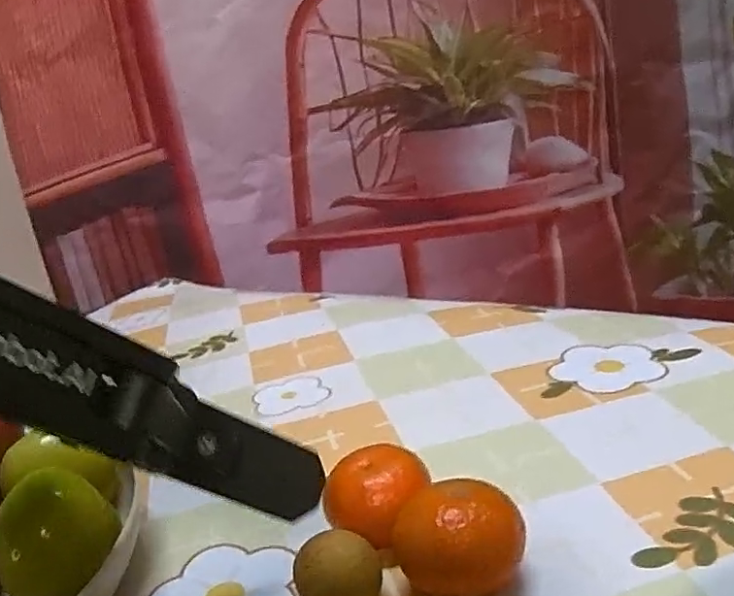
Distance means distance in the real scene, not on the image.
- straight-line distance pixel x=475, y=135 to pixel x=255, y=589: 742mm.
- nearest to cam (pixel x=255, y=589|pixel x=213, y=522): Pixel x=255, y=589.
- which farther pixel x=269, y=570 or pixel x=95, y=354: Pixel x=269, y=570.
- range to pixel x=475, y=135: 879mm.
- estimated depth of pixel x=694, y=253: 966mm.
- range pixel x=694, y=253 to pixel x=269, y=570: 904mm.
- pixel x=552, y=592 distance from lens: 193mm.
